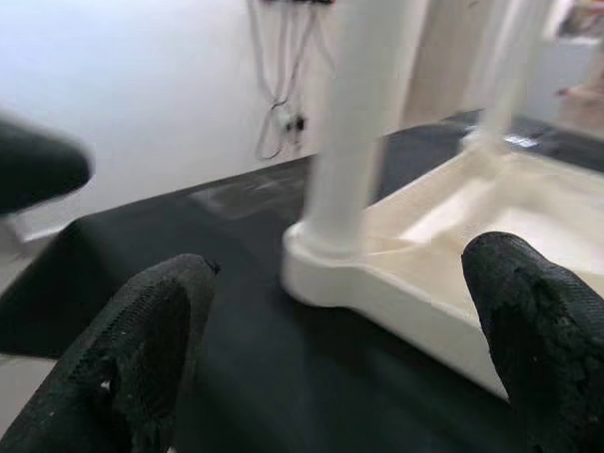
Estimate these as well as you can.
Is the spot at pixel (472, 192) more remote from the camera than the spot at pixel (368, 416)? Yes
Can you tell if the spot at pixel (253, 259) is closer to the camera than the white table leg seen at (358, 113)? No
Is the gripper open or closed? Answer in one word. Open
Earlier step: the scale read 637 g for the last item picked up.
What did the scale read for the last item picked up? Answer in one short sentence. The scale read 637 g.
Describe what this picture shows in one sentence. Two black gripper fingers are in front of a cream-white rack with upright posts on a dark surface, with cables hanging on a pale wall behind.
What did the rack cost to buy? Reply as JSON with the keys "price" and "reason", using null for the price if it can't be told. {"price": null, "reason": "The photo does not show what the rack cost."}
